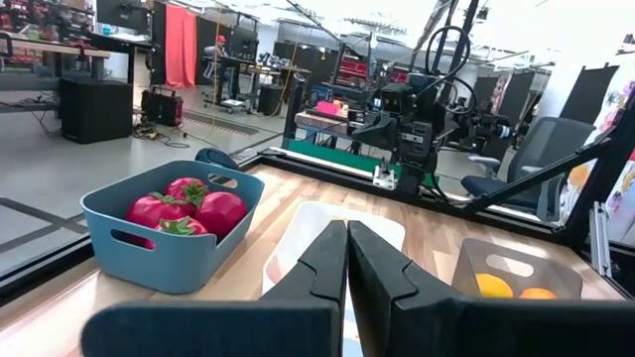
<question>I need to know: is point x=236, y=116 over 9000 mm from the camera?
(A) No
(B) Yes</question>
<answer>(A)</answer>
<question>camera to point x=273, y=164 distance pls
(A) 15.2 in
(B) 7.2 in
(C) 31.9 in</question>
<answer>(C)</answer>
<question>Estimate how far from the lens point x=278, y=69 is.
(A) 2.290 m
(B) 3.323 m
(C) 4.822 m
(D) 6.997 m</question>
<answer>(C)</answer>
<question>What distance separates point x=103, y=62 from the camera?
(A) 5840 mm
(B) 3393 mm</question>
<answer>(B)</answer>
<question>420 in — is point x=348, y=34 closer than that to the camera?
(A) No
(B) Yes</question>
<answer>(B)</answer>
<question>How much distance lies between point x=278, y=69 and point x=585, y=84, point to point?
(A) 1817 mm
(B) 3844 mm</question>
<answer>(B)</answer>
